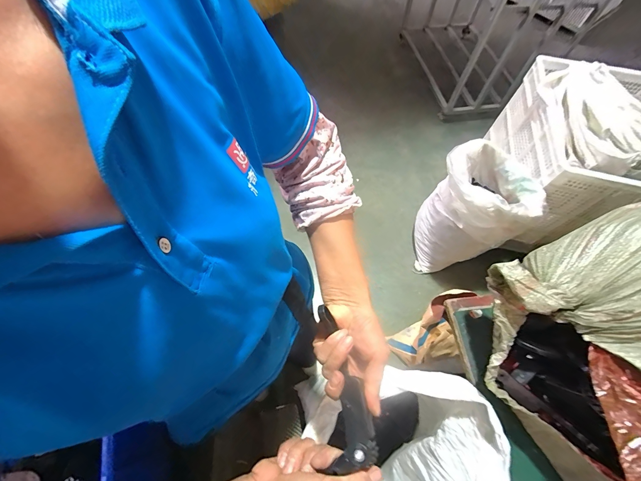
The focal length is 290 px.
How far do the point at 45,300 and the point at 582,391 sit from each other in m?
0.582

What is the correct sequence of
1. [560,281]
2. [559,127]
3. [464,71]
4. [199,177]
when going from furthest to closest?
[464,71] > [559,127] > [560,281] > [199,177]

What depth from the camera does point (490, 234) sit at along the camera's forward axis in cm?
101.9

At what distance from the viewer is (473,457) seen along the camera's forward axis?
46.1cm

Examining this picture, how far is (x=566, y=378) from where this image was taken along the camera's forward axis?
41.6 centimetres

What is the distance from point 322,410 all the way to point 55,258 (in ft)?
1.517

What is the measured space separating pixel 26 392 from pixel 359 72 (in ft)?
6.821

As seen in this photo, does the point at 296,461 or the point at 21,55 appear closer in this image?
the point at 21,55

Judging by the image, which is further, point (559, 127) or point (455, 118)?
point (455, 118)

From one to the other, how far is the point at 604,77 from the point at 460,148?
41.3 cm

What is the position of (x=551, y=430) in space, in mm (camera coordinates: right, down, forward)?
(311, 256, 391)

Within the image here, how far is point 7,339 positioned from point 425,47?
196.2 cm

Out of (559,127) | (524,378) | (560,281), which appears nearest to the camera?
(560,281)

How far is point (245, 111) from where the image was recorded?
24.3cm

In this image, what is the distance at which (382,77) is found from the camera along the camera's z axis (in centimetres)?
175.4

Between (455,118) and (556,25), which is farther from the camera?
(455,118)

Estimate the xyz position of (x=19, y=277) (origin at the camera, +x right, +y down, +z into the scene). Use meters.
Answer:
(-0.131, 0.016, 0.126)

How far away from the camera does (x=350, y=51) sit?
1.870 meters

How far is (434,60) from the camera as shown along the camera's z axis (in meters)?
1.574

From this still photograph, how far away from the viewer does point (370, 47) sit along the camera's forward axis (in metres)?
1.794

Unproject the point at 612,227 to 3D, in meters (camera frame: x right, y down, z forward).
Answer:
(0.404, -0.017, 0.401)

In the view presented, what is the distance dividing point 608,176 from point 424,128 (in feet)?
3.280

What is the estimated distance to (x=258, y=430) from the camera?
1019 millimetres
